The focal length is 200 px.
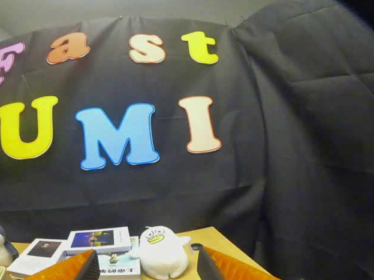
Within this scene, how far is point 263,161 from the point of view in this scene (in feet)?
3.305

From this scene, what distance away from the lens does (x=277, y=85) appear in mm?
954

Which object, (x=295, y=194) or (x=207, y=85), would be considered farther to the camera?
(x=207, y=85)

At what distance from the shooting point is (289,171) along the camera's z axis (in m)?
0.870

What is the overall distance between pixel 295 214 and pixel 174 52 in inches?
44.47

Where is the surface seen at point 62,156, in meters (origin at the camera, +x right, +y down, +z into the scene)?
(-0.562, 0.066, 0.768)

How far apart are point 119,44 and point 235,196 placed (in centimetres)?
111.3

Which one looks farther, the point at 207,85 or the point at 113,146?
the point at 207,85

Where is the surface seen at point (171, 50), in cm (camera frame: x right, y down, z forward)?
(-6.0, -57.7, 100.1)

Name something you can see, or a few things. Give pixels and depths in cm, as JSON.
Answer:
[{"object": "white duck plush", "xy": [163, 252], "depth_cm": 47.1}]

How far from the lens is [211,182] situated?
0.966 metres

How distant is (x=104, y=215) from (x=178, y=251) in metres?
0.485

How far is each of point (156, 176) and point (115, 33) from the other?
950 millimetres

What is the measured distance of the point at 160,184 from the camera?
89.2 cm

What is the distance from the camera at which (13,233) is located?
0.602 m

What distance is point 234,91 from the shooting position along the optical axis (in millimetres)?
1046

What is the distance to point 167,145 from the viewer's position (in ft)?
3.031
